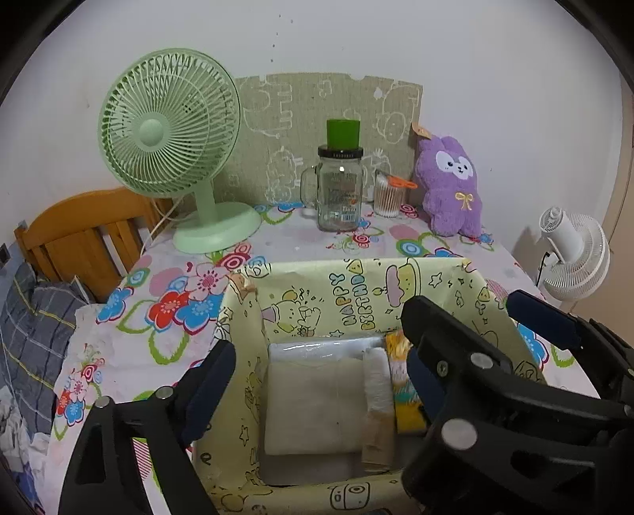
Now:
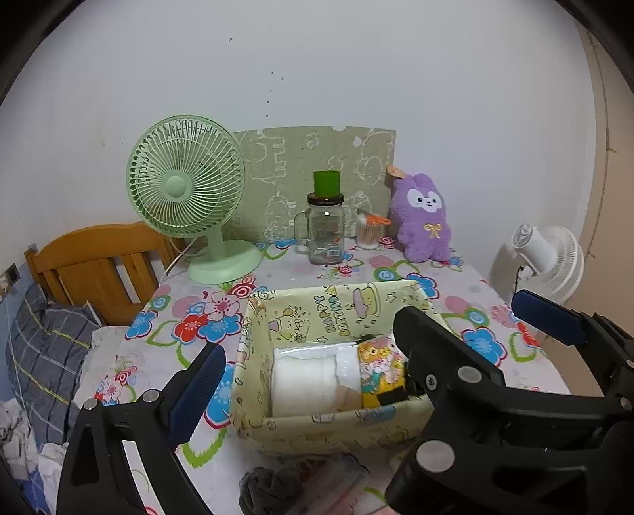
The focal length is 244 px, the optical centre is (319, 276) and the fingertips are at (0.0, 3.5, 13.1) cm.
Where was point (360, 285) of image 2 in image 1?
[395, 261]
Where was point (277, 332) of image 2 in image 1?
[273, 323]
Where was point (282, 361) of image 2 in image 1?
[281, 361]
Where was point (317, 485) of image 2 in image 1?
out of view
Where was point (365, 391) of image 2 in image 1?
[400, 402]
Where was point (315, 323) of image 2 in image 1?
[328, 313]
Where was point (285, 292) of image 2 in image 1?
[286, 267]
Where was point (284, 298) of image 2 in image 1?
[284, 275]
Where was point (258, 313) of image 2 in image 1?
[245, 298]
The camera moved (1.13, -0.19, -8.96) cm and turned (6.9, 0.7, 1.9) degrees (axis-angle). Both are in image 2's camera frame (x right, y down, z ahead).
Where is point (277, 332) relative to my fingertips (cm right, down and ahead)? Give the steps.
In image 1: (273, 323)
Lens distortion: small
Without the rotation = (273, 323) rotated by (-6.9, -0.7, -1.9) degrees = (271, 356)
Shift in y = 356 - 332 = 24 px
Pixels from centre = 356 - 276 = 80 px
Depth = (focal length × move down - pixels from centre × move ahead) / shift = (244 × (-0.19) - 80 × (-8.96)) / 24 = (-46.36 - (-716.8)) / 24 = 670.44 / 24 = 27.9 cm
Right of the camera ≈ -5.0 cm
Down from the camera ≈ 6.6 cm
Offset = (right, down, depth) - fingertips = (-5.0, 6.6, 27.9) - (0.0, 3.5, 13.1) = (-5.0, 3.1, 14.8) cm
Between the fingers? no
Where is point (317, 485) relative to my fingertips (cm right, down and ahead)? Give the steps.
In image 1: out of view, so can't triangulate
Depth ≈ 15.2 cm
Right of the camera ≈ -0.1 cm
Down from the camera ≈ 17.8 cm
Offset = (right, down, depth) - fingertips = (-0.1, 17.8, 15.2) - (0.0, 3.5, 13.1) = (-0.1, 14.3, 2.1) cm
Between the fingers? no
